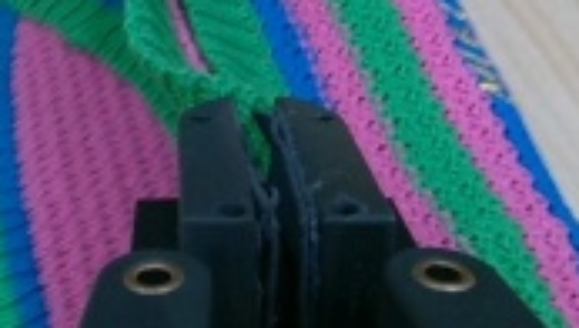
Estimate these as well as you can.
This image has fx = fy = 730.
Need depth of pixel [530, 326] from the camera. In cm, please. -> about 6.6 cm
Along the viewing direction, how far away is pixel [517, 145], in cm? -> about 21.7 cm
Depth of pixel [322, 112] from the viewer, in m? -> about 0.106 m
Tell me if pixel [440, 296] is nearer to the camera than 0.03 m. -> no
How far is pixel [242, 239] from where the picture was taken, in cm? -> about 7.7 cm
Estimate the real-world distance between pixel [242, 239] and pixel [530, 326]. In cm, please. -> about 2.8 cm
